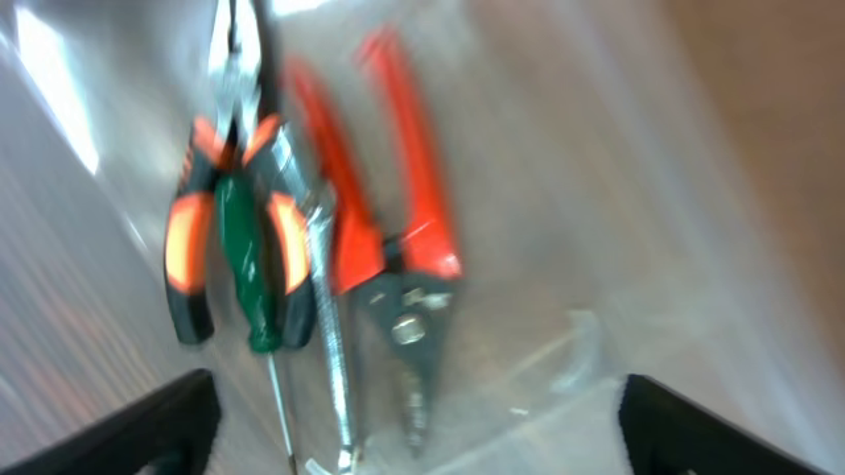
**Question:** How far must the fingertips go to be at the red pliers @ (398, 272)? Roughly is fine. Tell me briefly.
**Answer:** 8 cm.

